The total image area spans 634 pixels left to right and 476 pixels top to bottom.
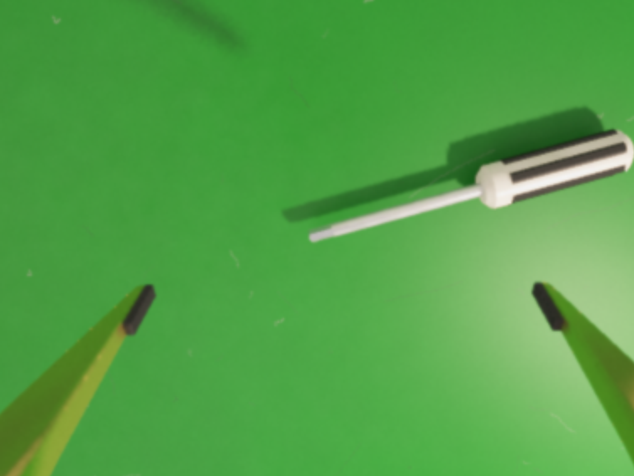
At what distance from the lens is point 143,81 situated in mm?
193

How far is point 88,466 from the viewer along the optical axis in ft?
0.821

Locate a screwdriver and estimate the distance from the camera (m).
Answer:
(515,179), 0.190 m

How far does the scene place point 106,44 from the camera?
189 mm

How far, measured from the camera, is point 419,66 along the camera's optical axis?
195mm

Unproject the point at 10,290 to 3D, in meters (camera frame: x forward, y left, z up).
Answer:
(0.218, 0.132, -0.023)

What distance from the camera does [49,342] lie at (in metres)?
0.227

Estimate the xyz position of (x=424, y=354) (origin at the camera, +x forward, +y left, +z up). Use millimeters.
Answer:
(238, -56, -60)

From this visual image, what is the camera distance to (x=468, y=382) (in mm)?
244

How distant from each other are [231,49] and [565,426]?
26.2cm

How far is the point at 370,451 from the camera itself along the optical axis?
0.840ft

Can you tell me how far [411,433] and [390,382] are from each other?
0.121ft

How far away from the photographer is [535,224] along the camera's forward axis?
0.714 ft
